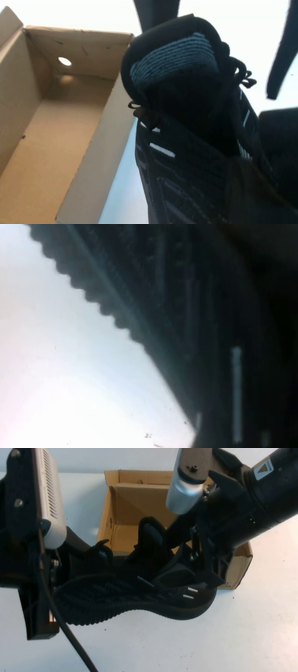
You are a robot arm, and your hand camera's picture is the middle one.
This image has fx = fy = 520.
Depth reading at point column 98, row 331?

approximately 18 inches

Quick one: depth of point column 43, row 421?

approximately 17 inches

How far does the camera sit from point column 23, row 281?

approximately 19 inches

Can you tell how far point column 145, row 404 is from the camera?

approximately 17 inches

